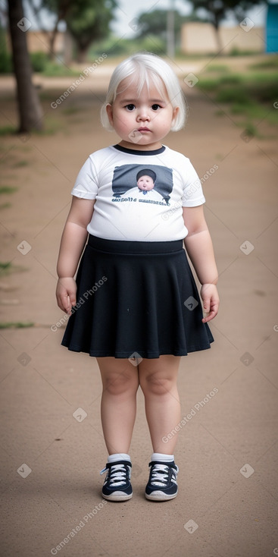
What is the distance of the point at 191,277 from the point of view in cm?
266

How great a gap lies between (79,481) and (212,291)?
0.88 metres

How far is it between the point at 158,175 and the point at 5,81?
25.2 metres

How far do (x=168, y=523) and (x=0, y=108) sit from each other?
14715 millimetres

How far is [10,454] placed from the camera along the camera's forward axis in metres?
3.01

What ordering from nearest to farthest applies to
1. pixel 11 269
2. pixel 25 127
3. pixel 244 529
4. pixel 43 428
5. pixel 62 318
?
pixel 244 529
pixel 43 428
pixel 62 318
pixel 11 269
pixel 25 127

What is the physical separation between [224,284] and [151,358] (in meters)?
2.90

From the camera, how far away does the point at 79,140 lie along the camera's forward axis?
12.4 meters

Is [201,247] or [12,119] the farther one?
[12,119]

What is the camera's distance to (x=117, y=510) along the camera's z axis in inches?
103

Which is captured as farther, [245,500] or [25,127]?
[25,127]

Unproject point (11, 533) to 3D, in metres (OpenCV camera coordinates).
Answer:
(-0.41, 0.83, 2.45)

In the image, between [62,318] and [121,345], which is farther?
[62,318]

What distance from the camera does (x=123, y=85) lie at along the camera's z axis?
8.19ft

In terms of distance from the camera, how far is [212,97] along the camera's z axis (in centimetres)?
1725

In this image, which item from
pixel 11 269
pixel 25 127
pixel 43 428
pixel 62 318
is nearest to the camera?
pixel 43 428

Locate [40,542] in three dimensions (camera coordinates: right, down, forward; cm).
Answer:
(-31, 84, 239)

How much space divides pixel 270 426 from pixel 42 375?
1.21 metres

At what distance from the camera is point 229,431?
321cm

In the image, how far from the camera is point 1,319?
4715 millimetres

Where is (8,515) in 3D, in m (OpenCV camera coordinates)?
(-0.44, 0.81, 2.57)

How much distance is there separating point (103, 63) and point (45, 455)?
43391 millimetres

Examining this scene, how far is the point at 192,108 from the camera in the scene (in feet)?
50.4
